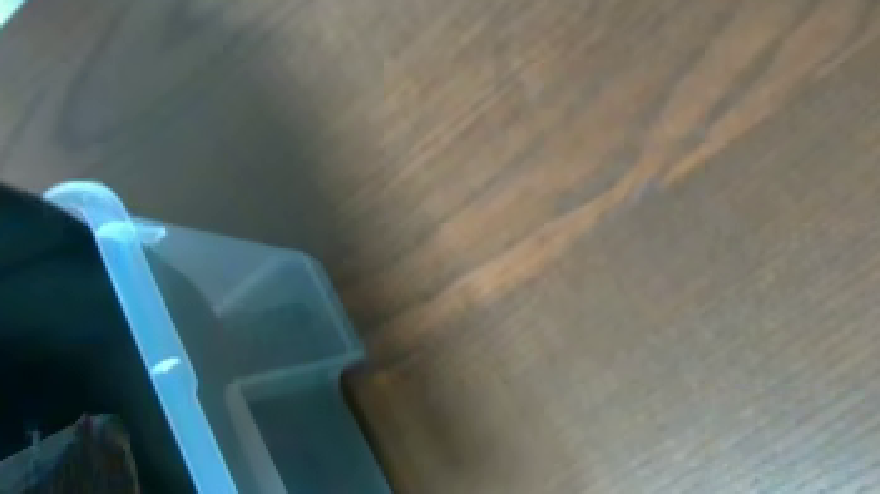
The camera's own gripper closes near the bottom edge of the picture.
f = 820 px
**what depth is the container near (229, 302) at
(in centimetres)**
33.6 cm.

**Is the container near (229, 302) on the left or right of the gripper as seen in the photo?**
Left.

